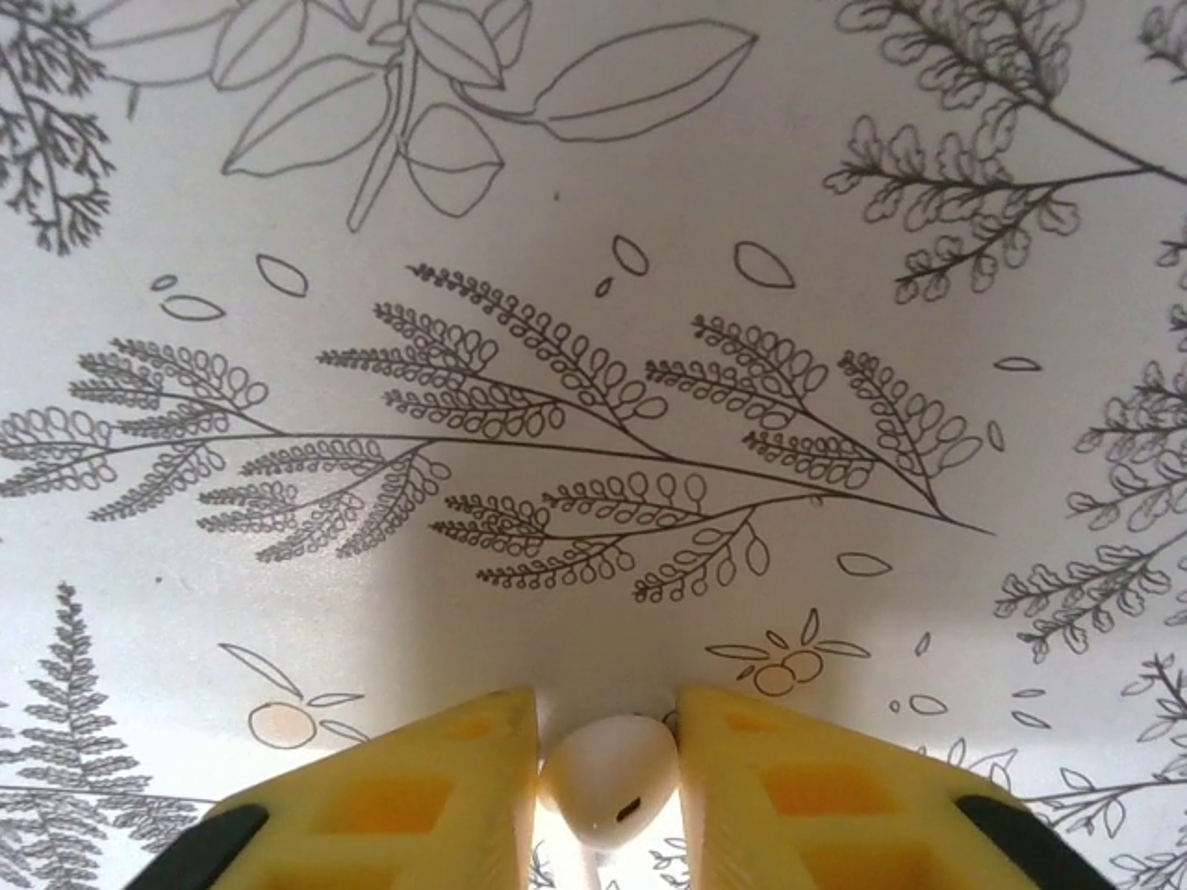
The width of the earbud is 16 millimeters.
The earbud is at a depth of 87 millimeters.
